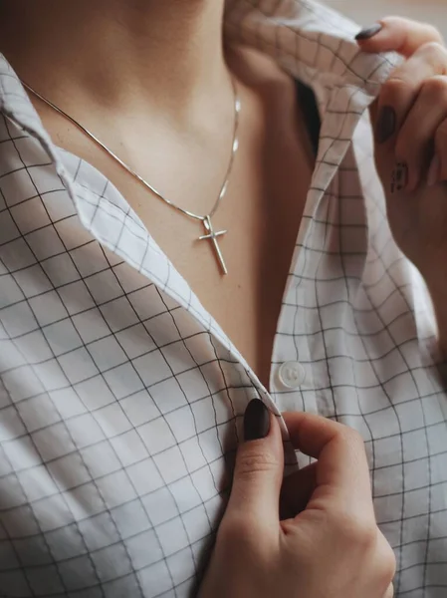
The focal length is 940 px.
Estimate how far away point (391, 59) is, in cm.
39.8
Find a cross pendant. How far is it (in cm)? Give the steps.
Position in the image: (214, 241)
Opposite edges: (205, 216), (226, 273)
Size in pixels = √((226 - 205)² + (273 - 216)²) = 61 px
True size ≈ 2.5 cm
Depth = focal length · true size / size in pixels = 940 · 2.5 / 61 = 38.5 cm
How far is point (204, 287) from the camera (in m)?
0.375
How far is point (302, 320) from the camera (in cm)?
37.5
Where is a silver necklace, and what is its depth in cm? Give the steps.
Position in the image: (223, 189)
Opposite edges: (22, 82), (227, 231)
Size in pixels = √((227 - 22)² + (231 - 82)²) = 253 px
True size ≈ 10.5 cm
Depth = focal length · true size / size in pixels = 940 · 10.5 / 253 = 39.0 cm
